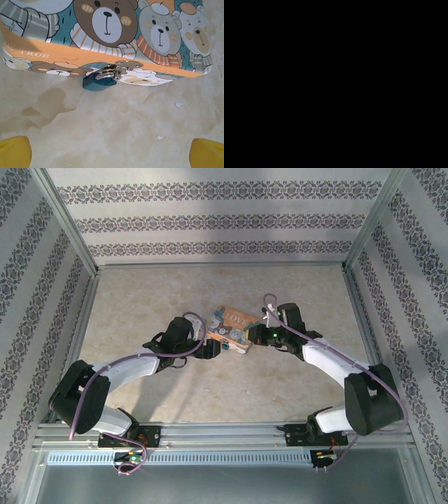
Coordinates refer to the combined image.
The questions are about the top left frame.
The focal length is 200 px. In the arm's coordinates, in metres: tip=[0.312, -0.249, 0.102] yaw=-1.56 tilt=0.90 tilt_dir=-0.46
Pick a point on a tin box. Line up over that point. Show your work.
Tin box: pixel (102, 0)
Going straight down, the gripper lands at: (57, 143)
Gap right in the picture ≈ 0.001 m
Gap up in the picture ≈ 0.095 m
Picture right, in the arm's axes = (cos(yaw), sin(yaw)) = (cos(-1.56), sin(-1.56)) = (0.011, -1.000)
Picture up, in the arm's axes = (-sin(yaw), cos(yaw)) = (1.000, 0.011)
Move = gap right · picture right + gap up · picture up = 0.001 · (0.011, -1.000) + 0.095 · (1.000, 0.011) = (0.095, 0.000) m
Target = tip + move = (0.312, -0.249) + (0.095, 0.000) = (0.407, -0.249) m
Distance to move = √(0.095² + 0.000²) = 0.095 m
Lined up to begin with (within 0.02 m)? 0.095 ≥ 0.02, so no
